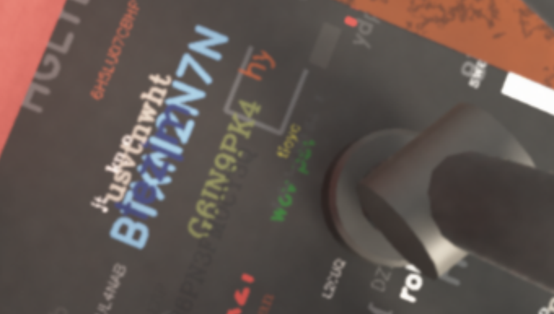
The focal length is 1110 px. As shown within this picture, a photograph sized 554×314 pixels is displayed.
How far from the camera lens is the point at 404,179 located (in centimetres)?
62.4

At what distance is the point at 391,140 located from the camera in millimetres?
755

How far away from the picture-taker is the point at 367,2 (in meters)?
1.765

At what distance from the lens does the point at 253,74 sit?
779 mm

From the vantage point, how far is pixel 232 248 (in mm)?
768
